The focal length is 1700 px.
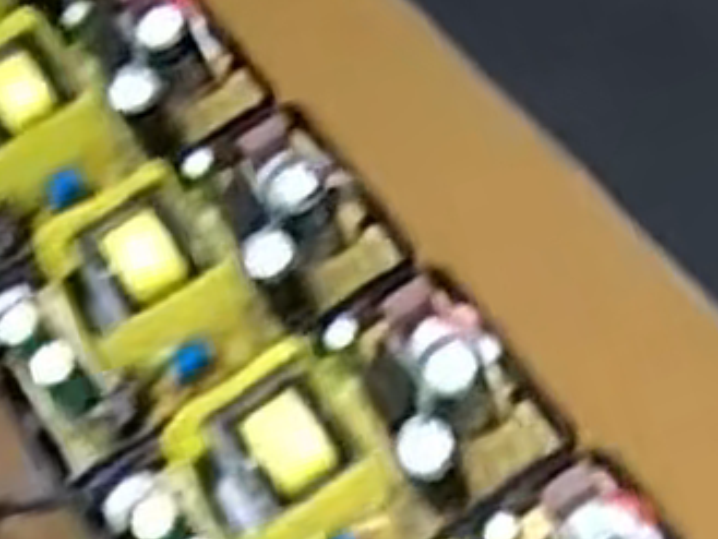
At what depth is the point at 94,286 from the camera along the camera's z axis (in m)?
0.30

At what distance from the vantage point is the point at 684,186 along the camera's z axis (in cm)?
43.0

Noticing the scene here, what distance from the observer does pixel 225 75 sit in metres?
0.31

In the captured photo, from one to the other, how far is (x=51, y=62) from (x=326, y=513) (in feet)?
0.33

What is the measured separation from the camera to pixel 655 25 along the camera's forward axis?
0.44 m

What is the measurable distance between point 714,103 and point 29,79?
0.20 meters

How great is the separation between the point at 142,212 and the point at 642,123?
19.2cm

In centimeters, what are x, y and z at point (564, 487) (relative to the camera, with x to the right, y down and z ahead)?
(3.1, 3.3, 25.4)

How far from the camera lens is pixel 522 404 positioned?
271 millimetres

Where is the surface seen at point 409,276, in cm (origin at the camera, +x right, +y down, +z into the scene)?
(0.8, 0.1, 27.7)

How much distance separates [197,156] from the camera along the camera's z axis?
11.50 inches

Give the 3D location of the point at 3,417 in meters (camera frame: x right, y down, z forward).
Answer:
(-0.061, 0.026, 0.296)

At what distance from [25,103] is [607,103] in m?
0.19

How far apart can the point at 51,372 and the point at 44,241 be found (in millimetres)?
25

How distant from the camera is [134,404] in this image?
27.5 cm

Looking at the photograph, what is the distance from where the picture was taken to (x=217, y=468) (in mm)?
277

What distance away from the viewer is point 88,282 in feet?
0.97

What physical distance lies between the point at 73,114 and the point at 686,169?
0.19m
